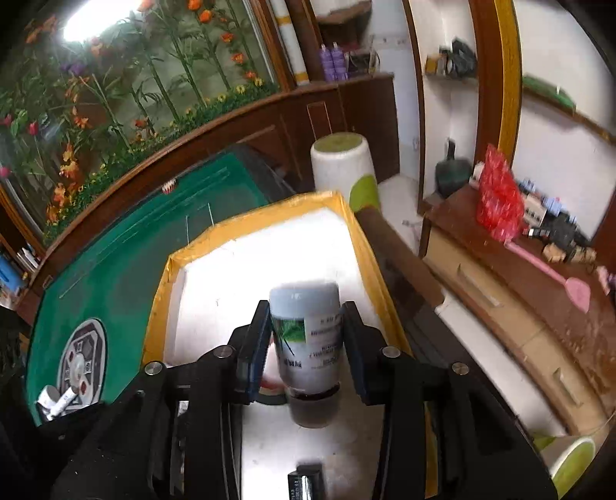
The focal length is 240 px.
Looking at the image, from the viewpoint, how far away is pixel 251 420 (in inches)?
5.29

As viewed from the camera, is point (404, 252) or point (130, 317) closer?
point (130, 317)

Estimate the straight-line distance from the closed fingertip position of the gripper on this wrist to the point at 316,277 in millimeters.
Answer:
55

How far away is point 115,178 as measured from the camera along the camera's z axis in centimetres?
90.5

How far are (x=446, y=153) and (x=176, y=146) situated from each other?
1.336 m

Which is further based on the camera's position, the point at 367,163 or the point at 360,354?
the point at 367,163

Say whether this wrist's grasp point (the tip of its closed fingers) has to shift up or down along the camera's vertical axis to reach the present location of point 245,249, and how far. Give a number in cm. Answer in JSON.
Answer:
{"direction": "up", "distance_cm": 3.8}

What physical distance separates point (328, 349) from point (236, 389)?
0.141ft

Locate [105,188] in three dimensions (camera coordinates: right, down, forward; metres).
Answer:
(-1.060, -0.335, 0.894)

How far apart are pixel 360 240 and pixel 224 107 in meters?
1.187

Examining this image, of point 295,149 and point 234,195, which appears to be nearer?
point 234,195

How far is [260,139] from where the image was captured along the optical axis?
1.133m

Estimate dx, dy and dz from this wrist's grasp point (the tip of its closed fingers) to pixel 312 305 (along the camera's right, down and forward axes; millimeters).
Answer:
(2, -14, -32)

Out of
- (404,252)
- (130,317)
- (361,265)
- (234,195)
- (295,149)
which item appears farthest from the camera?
(295,149)

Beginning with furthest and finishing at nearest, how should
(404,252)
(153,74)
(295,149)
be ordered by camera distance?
(295,149)
(153,74)
(404,252)

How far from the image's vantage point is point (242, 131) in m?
1.063

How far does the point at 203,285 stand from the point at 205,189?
27.1 centimetres

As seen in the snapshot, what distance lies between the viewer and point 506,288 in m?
0.546

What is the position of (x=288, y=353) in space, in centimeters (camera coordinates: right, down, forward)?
(-0.7, 4.2, 9.2)

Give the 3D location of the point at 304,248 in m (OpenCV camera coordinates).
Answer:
(-0.001, -0.003, 0.197)

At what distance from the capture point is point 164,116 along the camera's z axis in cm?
89.8

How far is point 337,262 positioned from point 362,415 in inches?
4.46

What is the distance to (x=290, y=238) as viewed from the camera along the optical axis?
0.666ft

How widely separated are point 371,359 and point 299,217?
146 millimetres

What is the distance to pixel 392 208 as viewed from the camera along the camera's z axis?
1.322 m

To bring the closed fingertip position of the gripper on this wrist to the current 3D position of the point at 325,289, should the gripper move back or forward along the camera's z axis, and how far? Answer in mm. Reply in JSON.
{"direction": "back", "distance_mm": 26}

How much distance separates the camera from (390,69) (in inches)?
39.70
